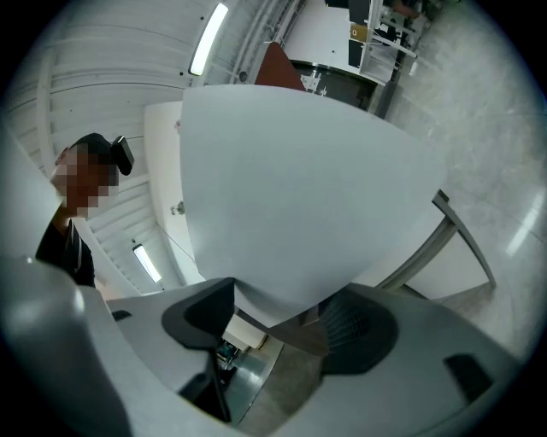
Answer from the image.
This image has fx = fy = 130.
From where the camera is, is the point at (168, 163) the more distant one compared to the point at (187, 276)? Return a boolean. False
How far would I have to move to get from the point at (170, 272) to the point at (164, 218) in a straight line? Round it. 2.3m
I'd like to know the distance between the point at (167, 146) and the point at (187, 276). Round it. 2.7m
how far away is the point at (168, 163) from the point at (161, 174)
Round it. 0.3m
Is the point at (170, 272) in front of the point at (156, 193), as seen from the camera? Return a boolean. False
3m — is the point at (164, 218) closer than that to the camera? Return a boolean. True
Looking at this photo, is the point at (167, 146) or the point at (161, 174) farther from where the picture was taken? The point at (161, 174)
